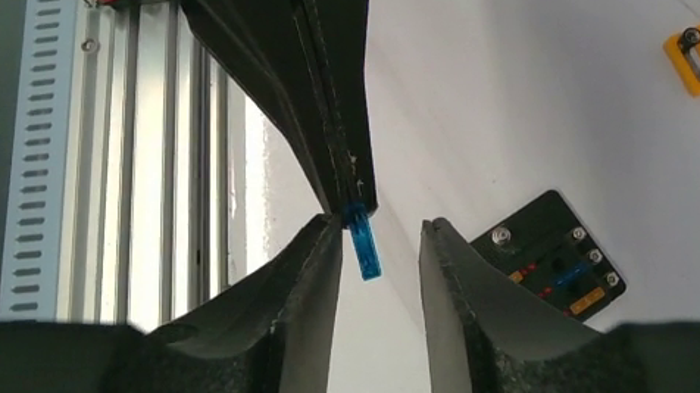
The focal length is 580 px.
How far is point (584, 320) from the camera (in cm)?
31.4
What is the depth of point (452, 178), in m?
0.35
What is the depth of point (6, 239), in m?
0.38
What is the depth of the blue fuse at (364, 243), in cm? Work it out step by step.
True size ≈ 2.2 cm
Opposite edges: (353, 203), (374, 279)
Size in pixels = √((374 - 353)² + (279 - 203)²) = 79 px
Depth = focal length × true size / size in pixels = 580 × 2.2 / 79 = 16.2 cm
